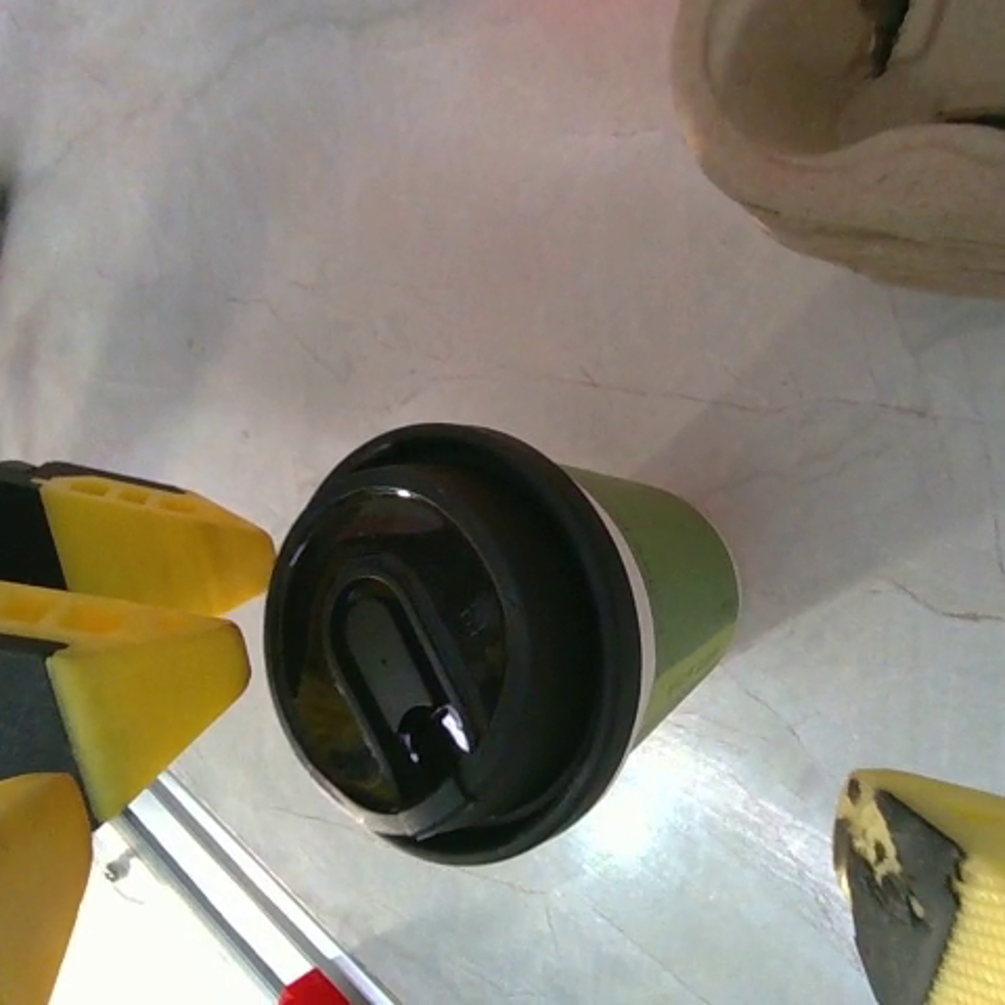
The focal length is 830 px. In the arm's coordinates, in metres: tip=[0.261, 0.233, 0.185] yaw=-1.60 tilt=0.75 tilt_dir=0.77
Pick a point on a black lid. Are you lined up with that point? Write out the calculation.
Black lid: pixel (453, 618)
Where the gripper would land if lowered straight down: (798, 641)
Gap right in the picture ~ -0.034 m
Gap up in the picture ~ 0.016 m
Picture right, in the arm's axes = (cos(yaw), sin(yaw)) = (cos(-1.60), sin(-1.60)) = (-0.029, -1.000)
Picture up, in the arm's axes = (-sin(yaw), cos(yaw)) = (1.000, -0.029)
Move = gap right * picture right + gap up * picture up = -0.034 * (-0.029, -1.000) + 0.016 * (1.000, -0.029) = (0.017, 0.034) m
Goal = tip + move = (0.261, 0.233) + (0.017, 0.034) = (0.278, 0.267) m
Length of the move = sqrt(0.017**2 + 0.034**2) = 0.038 m
Lined up (within 0.02 m)? 0.038 >= 0.02, so no
